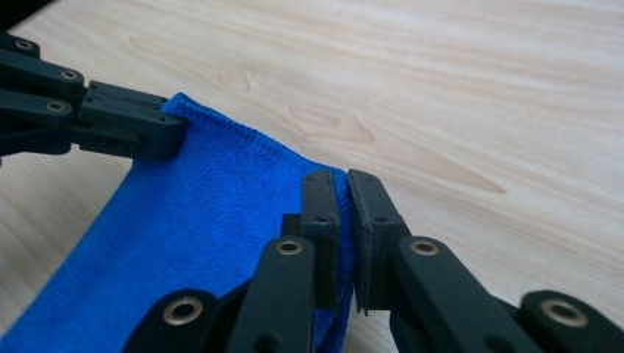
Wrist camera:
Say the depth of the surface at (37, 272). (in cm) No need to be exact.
18 cm.
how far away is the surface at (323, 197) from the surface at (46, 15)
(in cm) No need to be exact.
44 cm.
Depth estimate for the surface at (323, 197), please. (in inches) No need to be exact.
3 in.
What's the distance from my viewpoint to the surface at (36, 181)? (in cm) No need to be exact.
22 cm.
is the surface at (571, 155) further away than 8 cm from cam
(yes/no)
Yes.
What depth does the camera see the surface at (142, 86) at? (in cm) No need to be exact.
25 cm.
